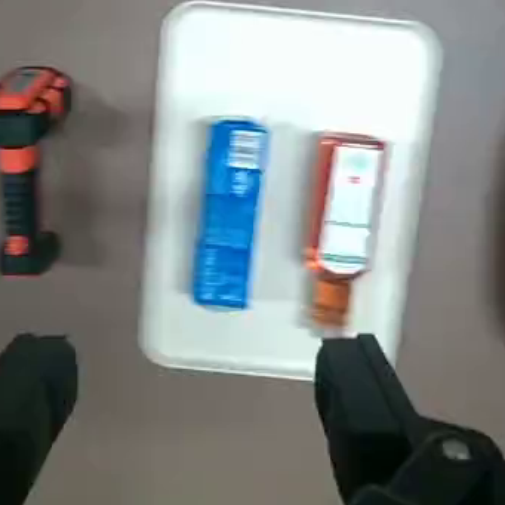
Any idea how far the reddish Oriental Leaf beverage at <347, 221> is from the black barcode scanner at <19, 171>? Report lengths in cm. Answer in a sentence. The distance of the reddish Oriental Leaf beverage at <347, 221> from the black barcode scanner at <19, 171> is about 29.5 cm.
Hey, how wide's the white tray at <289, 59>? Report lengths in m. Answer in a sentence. The white tray at <289, 59> has a width of 0.274 m.
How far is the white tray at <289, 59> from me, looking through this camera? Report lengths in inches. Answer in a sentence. Relative to the camera, the white tray at <289, 59> sits at a depth of 22.0 in.
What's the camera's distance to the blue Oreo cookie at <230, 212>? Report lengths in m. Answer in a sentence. From the lens, the blue Oreo cookie at <230, 212> is about 0.528 m away.
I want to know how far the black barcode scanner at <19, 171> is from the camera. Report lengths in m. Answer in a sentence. The black barcode scanner at <19, 171> sits 0.500 m from the camera.
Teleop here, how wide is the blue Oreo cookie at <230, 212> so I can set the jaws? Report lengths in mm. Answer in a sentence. The blue Oreo cookie at <230, 212> is approximately 53 mm in width.
